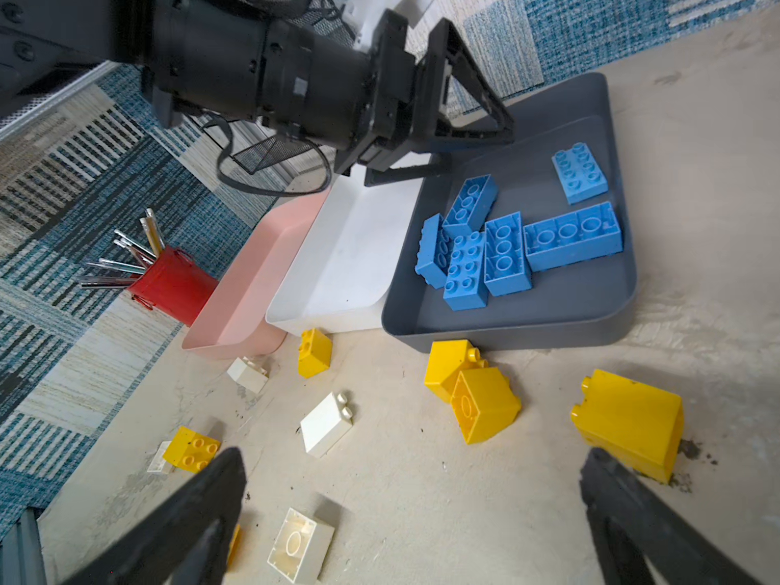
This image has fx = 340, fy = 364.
Drawing a vertical line through the white brick at [299, 546], how many of the yellow brick at [629, 423] and the white brick at [299, 546] lie strictly to its left in the picture: one or none?
None.
Listing the white brick at [299, 546] and the yellow brick at [629, 423] by position from left to right, someone accidentally reversed the order. Which ended up last, the white brick at [299, 546] or the yellow brick at [629, 423]?
The white brick.
After applying np.flipud to the image, which would appear higher, the white brick at [299, 546] or the yellow brick at [629, 423]?
The white brick.
